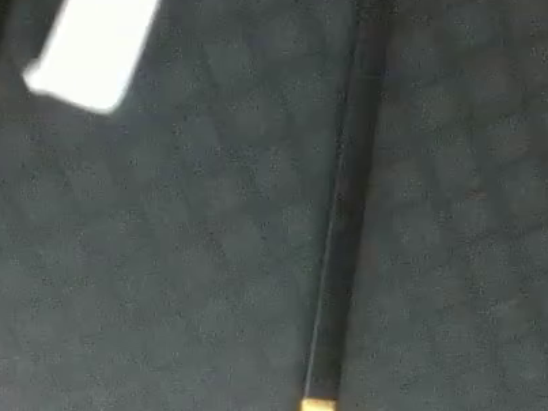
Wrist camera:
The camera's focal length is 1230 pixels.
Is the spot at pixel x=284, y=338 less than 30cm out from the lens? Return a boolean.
True
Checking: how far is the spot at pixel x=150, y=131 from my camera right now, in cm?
23cm.
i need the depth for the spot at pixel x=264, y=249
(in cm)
23cm.
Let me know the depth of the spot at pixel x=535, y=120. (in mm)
227mm.
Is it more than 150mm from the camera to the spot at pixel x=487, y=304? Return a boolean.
True
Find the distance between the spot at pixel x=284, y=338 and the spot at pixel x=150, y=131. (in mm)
47mm.
